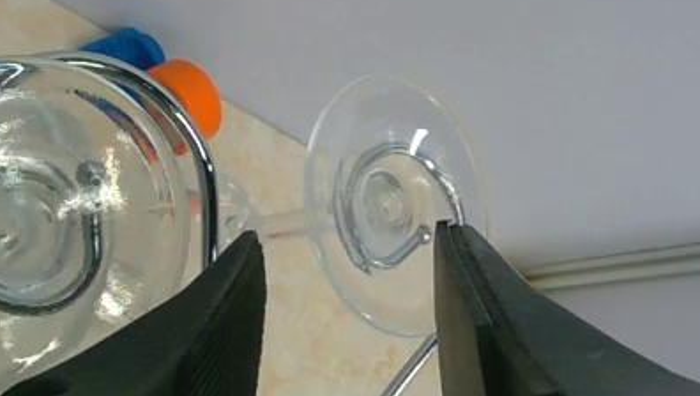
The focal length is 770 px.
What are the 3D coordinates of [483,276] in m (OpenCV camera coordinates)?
(0.020, 0.012, 0.115)

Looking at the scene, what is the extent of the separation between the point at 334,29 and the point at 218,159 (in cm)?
15.2

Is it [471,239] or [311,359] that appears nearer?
[471,239]

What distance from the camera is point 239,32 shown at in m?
0.55

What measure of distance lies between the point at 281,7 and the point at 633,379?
47.4 centimetres

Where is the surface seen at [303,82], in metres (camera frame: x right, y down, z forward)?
(-0.037, -0.093, 0.609)

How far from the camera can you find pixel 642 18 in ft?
1.64

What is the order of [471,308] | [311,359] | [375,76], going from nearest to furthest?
[471,308], [375,76], [311,359]

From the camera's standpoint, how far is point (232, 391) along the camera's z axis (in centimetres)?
10.3

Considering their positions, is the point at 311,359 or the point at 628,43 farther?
the point at 311,359

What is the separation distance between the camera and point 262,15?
53.0cm

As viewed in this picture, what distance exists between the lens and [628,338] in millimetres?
907

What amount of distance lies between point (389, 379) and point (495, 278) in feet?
2.15

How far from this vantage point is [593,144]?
67.2 cm

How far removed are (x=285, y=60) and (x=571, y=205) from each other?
37.2cm

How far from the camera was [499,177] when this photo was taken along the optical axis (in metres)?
0.75

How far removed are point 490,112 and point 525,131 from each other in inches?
1.81

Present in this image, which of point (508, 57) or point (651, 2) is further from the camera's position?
point (508, 57)

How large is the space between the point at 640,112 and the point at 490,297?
0.56m

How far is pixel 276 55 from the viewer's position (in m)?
0.58

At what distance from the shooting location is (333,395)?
0.68 metres

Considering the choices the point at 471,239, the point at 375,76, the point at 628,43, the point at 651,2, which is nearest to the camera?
the point at 471,239

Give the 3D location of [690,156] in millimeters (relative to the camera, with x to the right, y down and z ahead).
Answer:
(304, -38, 676)
